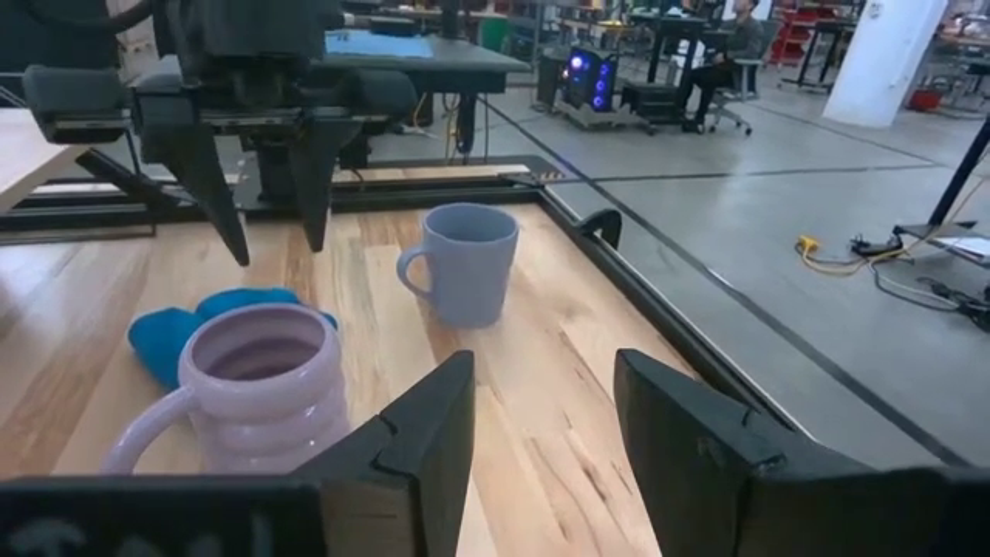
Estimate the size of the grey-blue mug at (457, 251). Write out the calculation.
True size ≈ 12.0 cm
Edges: (441, 321), (469, 204)
Apparent size = √((469 - 441)² + (321 - 204)²) = 120 px
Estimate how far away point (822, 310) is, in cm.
230.3
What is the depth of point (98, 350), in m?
0.424
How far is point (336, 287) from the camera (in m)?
0.537
